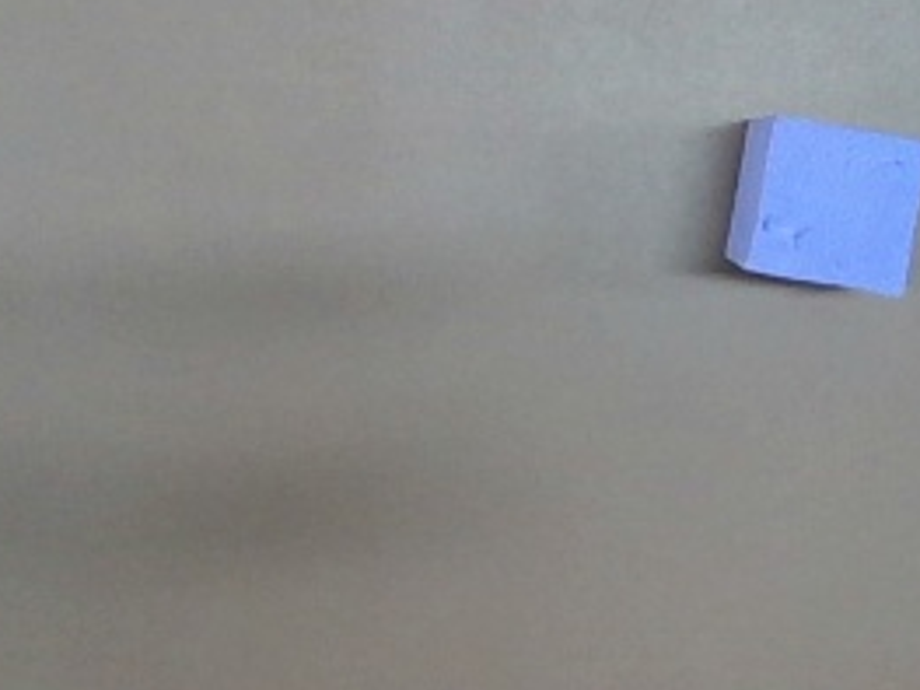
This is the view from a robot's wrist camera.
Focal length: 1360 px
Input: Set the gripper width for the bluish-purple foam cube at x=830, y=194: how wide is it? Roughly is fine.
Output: 7 centimeters.
